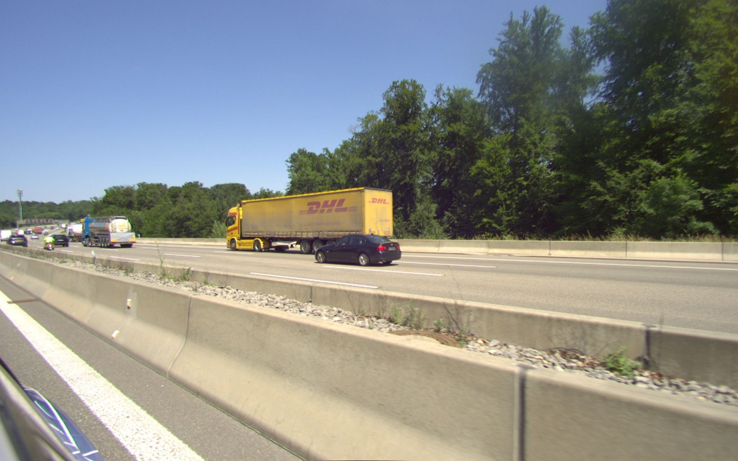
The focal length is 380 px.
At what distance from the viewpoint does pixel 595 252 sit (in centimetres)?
1965

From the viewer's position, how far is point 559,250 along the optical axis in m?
20.8

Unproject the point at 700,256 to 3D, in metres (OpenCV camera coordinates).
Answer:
(14.90, 1.16, 16.96)

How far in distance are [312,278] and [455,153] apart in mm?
59654

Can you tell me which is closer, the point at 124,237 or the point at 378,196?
the point at 378,196

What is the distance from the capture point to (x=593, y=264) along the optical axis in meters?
16.7

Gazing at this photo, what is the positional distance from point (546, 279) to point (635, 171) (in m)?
28.3

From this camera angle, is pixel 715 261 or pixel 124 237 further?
pixel 124 237

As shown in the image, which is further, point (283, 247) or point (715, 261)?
point (283, 247)

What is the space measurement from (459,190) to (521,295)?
57523 millimetres

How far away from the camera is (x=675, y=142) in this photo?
108 ft

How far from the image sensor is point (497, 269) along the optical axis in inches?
589

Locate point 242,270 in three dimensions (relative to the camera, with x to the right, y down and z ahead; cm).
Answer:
(-512, 169, 1626)

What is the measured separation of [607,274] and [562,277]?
6.64 ft

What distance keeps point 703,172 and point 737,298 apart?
27015 millimetres

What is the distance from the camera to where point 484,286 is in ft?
34.7

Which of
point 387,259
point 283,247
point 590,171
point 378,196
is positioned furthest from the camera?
point 590,171

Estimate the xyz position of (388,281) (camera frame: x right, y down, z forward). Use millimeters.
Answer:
(760, 1563, 11833)

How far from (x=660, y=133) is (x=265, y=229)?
3560cm

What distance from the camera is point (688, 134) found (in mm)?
33525

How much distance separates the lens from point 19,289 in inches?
411

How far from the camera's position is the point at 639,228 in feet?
107

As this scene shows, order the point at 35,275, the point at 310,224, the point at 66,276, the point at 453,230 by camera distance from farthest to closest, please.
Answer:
the point at 453,230 > the point at 310,224 > the point at 35,275 > the point at 66,276
